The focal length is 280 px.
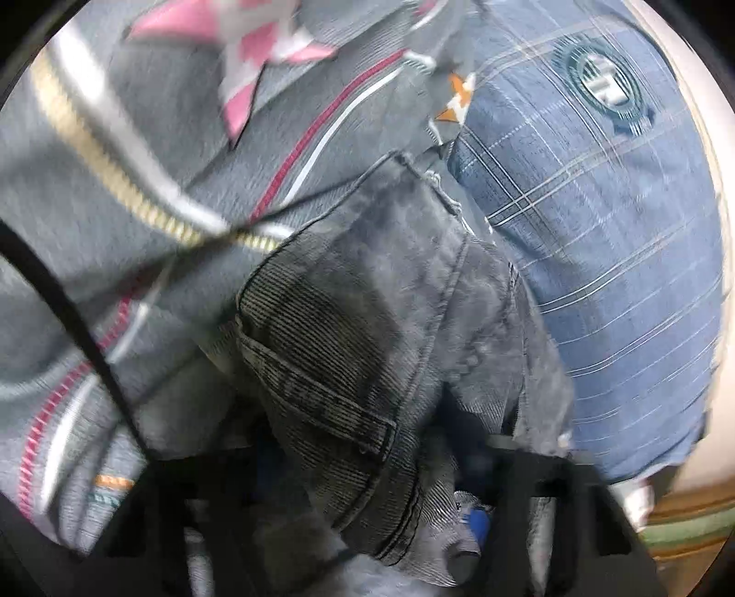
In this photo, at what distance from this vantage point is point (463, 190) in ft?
0.995

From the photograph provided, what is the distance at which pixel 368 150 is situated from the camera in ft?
0.494

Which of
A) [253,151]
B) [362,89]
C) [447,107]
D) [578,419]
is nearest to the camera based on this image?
[253,151]

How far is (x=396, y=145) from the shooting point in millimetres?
179

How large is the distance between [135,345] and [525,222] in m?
0.401

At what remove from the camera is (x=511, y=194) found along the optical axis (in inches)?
12.00

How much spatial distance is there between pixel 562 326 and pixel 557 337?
25 millimetres

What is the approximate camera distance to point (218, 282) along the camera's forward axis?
0.096 meters

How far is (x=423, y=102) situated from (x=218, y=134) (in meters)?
0.188

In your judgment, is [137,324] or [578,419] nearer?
[137,324]

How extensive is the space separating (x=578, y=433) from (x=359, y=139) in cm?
69.4

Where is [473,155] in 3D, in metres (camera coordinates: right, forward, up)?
(0.136, 0.299, 0.199)

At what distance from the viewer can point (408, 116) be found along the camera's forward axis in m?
0.173

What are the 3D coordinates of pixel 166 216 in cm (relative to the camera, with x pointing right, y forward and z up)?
(-6.1, 6.7, 3.0)

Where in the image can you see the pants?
(368, 331)

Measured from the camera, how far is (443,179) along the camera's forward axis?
0.275m

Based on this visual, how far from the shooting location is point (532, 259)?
1.116 feet

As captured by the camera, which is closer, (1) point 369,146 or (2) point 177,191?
(2) point 177,191
